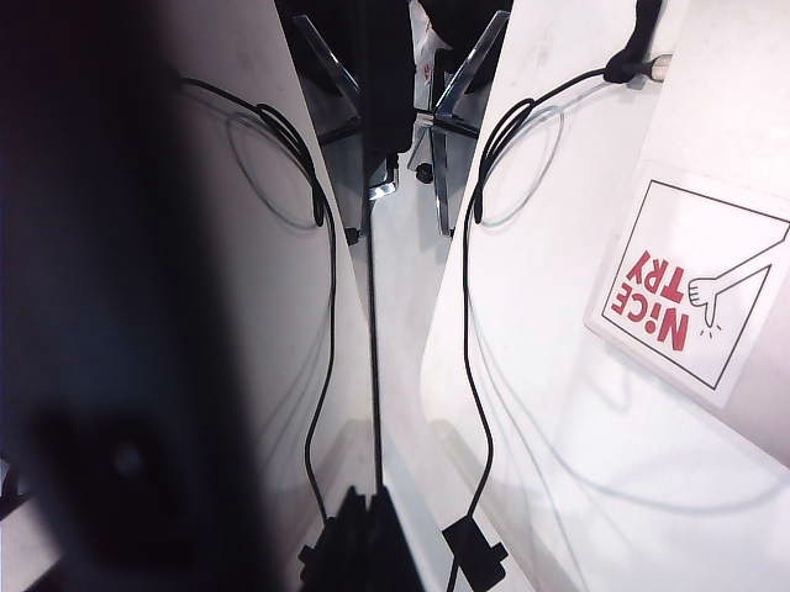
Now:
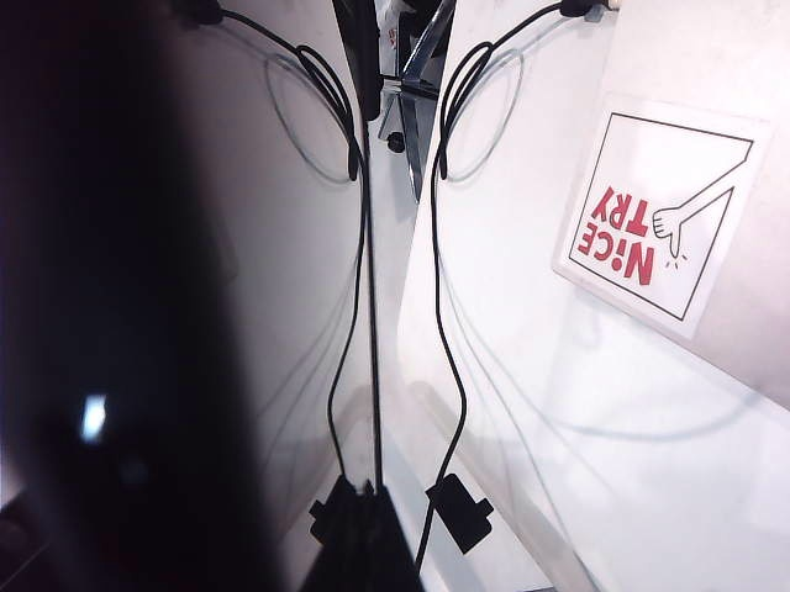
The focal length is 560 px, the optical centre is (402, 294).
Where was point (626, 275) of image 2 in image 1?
[659, 339]
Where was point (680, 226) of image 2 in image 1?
[716, 296]
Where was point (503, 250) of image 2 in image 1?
[534, 300]
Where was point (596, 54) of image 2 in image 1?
[637, 121]
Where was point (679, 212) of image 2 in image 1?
[715, 283]
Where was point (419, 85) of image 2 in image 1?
[450, 120]
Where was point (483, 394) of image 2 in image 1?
[509, 441]
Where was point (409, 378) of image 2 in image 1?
[430, 415]
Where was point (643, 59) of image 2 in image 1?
[685, 132]
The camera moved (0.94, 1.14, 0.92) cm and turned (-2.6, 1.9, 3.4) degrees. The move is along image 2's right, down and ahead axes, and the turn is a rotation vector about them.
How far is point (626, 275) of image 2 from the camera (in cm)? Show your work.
In image 1: (659, 339)
Lens distortion: small
With the camera's turn undone = (659, 339) rotated by (2.6, -1.9, -3.4) degrees = (638, 299)
Shift in y = 299 - 275 = 24 px
Pixels from centre = 299 - 294 = 5 px
Depth = (focal length · move down - pixels from centre · move ahead) / shift = (560 · 1.14 - 5 · 0.92) / 24 = (638.4 - 4.6) / 24 = 633.8 / 24 = 26.4 cm
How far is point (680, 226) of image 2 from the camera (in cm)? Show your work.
In image 1: (716, 296)
Lens distortion: small
With the camera's turn undone = (716, 296) rotated by (2.6, -1.9, -3.4) degrees = (691, 253)
Shift in y = 253 - 226 = 27 px
Pixels from centre = 253 - 294 = -41 px
Depth = (focal length · move down - pixels from centre · move ahead) / shift = (560 · 1.14 - (-41) · 0.92) / 27 = (638.4 - (-37.72)) / 27 = 676.12 / 27 = 25.0 cm
